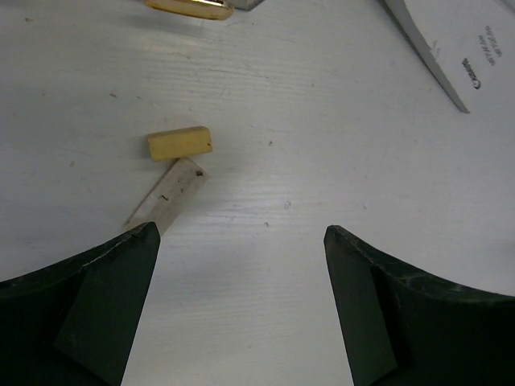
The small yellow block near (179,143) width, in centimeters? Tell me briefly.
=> The real-world width of the small yellow block near (179,143) is close to 1.5 cm.
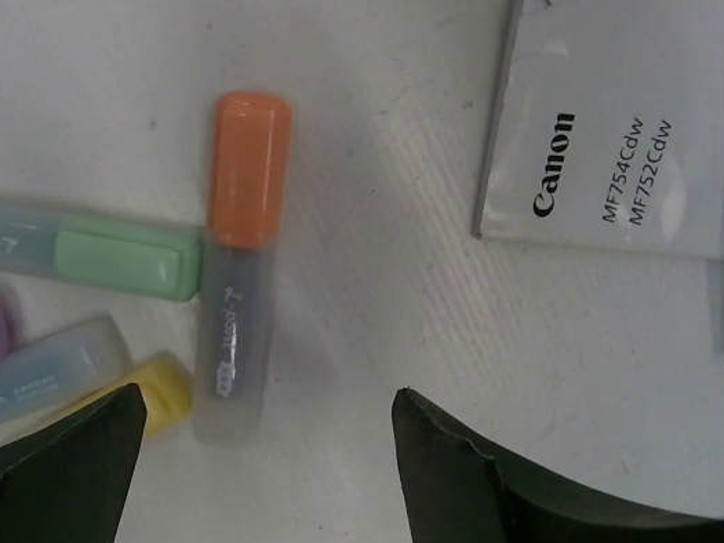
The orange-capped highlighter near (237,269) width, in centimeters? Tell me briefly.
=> The real-world width of the orange-capped highlighter near (237,269) is close to 2.3 cm.
